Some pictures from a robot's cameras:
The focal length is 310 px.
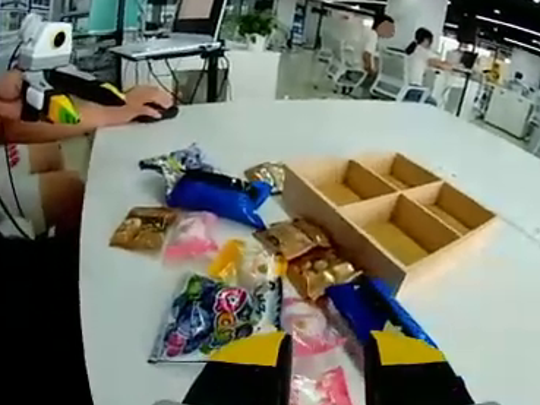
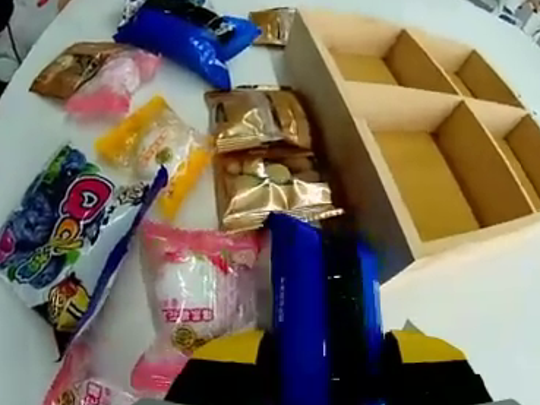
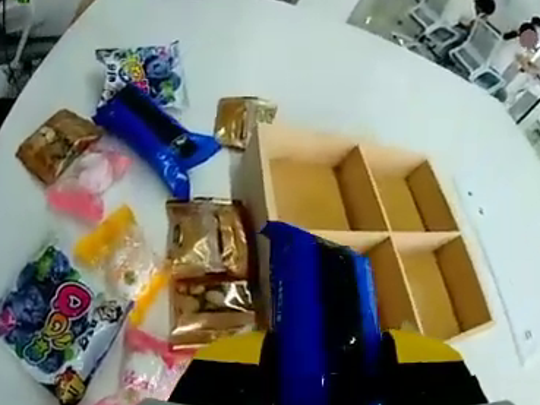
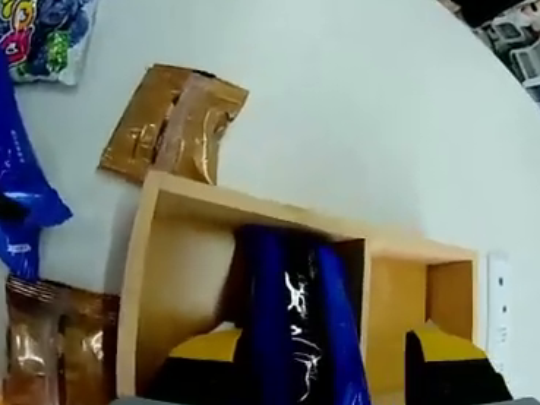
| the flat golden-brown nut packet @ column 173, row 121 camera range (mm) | 154 |
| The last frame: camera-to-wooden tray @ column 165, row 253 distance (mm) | 143 |
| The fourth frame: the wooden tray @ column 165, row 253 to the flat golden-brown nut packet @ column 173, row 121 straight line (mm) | 67 |
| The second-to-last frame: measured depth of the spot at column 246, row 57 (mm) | 387 |
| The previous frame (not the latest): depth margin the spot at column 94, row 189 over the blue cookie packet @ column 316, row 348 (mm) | 112 |
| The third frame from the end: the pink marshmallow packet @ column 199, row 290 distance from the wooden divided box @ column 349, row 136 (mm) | 99 |
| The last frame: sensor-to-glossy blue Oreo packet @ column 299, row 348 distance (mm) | 105 |
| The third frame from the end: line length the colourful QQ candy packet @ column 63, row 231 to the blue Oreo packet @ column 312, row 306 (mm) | 116 |
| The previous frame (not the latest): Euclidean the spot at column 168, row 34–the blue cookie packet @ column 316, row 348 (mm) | 420 |
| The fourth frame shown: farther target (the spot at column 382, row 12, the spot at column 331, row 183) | spot at column 382, row 12 |
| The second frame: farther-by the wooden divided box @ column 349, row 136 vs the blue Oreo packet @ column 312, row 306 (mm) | 46 |
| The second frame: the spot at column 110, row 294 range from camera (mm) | 124 |
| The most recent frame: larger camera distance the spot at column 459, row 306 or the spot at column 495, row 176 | spot at column 495, row 176 |
